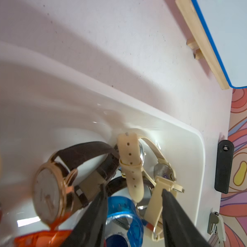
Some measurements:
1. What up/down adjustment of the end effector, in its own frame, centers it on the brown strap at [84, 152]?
Offset is 2.2 cm up.
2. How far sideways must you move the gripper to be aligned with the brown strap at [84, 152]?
About 3.6 cm left.
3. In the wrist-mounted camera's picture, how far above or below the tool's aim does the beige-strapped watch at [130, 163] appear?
1.6 cm up in the wrist view.
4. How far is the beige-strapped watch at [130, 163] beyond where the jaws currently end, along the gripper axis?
The beige-strapped watch at [130, 163]: 1.6 cm.
